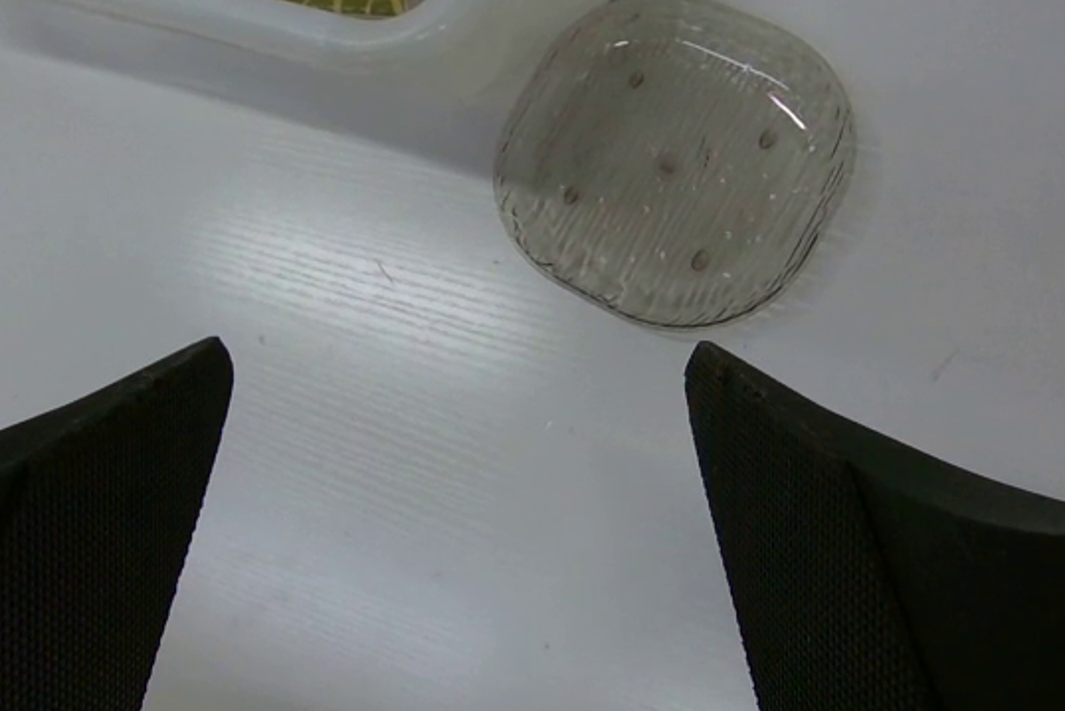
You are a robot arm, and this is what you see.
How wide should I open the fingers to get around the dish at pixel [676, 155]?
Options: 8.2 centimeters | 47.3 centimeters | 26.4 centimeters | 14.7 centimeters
14.7 centimeters

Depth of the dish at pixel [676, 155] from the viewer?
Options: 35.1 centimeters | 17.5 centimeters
35.1 centimeters

